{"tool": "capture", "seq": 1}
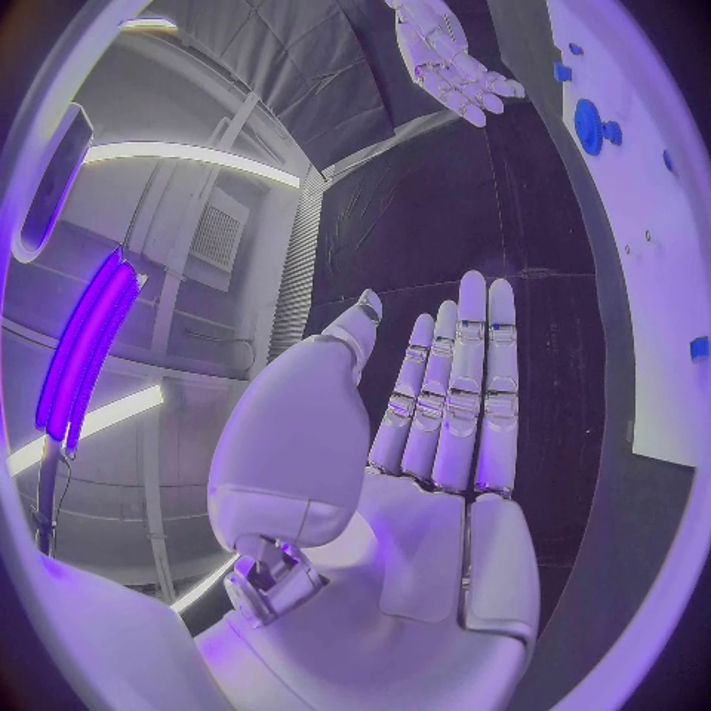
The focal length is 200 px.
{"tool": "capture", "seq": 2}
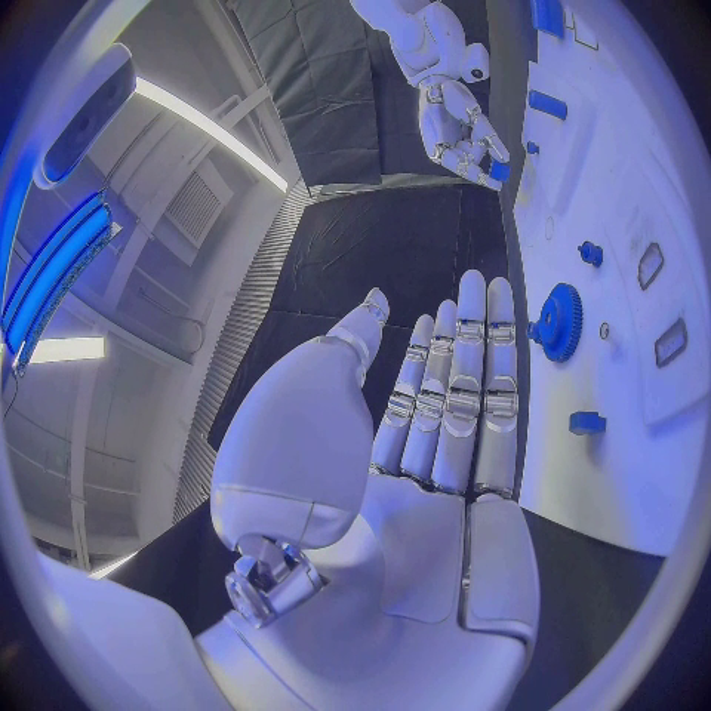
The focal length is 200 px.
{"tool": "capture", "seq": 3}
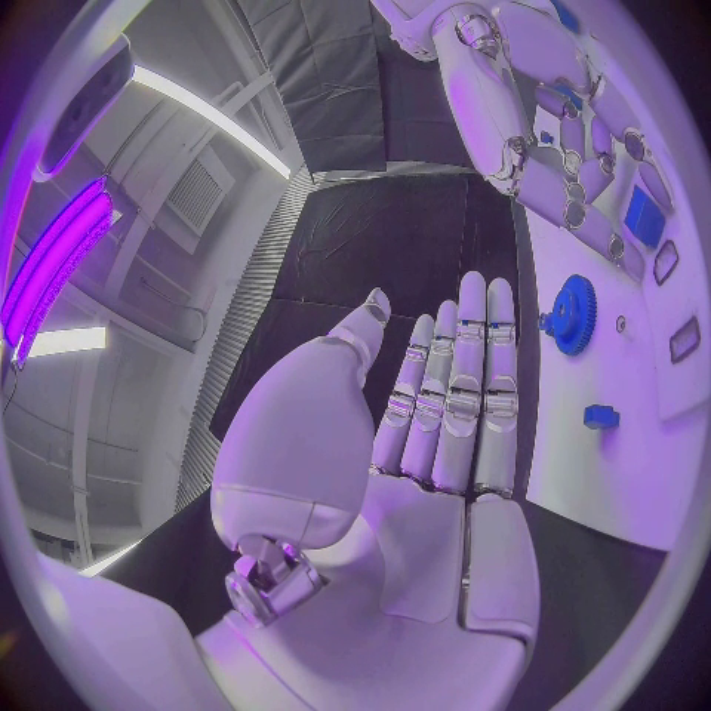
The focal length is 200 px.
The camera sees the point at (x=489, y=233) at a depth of 0.70 m.
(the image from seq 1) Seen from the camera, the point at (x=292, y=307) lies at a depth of 1.43 m.
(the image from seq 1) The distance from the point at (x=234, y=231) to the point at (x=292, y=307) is 1.24 m.
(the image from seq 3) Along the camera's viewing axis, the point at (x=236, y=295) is 1.42 m out.
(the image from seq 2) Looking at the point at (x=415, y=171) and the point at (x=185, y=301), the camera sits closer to the point at (x=415, y=171).
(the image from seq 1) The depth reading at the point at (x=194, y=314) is 1.60 m.
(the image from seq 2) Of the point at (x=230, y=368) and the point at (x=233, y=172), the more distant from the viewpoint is the point at (x=233, y=172).
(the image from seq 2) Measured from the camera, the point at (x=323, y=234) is 1.15 m away.
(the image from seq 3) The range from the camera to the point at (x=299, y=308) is 1.01 m.
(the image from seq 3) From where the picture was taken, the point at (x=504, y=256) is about 0.65 m away.
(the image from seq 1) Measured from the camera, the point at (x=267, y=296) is 1.70 m away.
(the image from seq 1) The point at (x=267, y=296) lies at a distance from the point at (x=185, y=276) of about 0.93 m.
